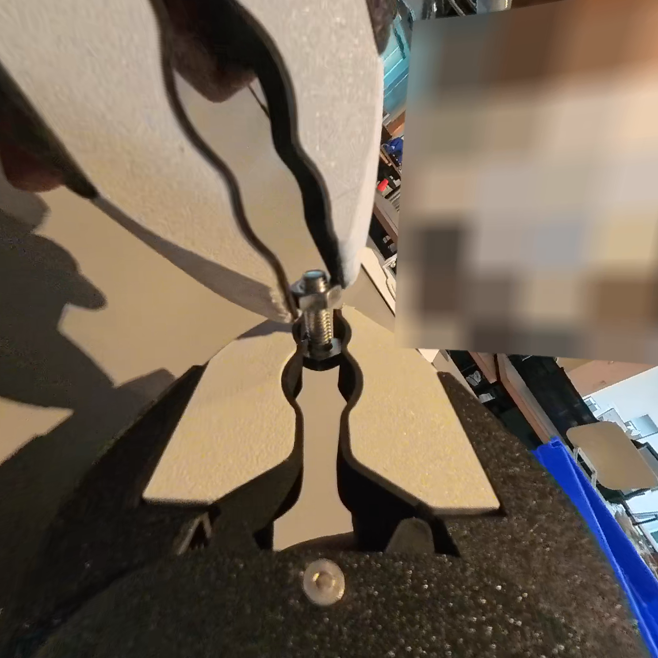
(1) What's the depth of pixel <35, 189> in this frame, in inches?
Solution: 3.6
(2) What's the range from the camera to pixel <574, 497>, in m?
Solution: 0.309
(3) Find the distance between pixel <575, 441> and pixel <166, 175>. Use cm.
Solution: 218.6
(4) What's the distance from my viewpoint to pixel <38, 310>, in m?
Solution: 0.136
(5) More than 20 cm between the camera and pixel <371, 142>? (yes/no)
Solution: no
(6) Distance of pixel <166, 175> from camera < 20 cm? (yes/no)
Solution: yes
